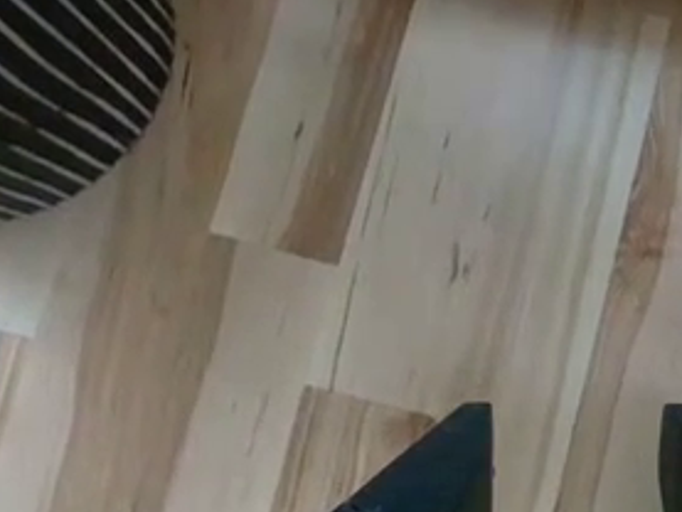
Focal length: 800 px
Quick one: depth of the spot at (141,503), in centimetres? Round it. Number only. 27
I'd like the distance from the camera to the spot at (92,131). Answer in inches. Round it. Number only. 10
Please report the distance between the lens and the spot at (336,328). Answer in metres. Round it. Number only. 0.27
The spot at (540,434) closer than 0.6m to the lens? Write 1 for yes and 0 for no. 1
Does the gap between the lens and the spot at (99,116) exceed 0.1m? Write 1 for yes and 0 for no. 1
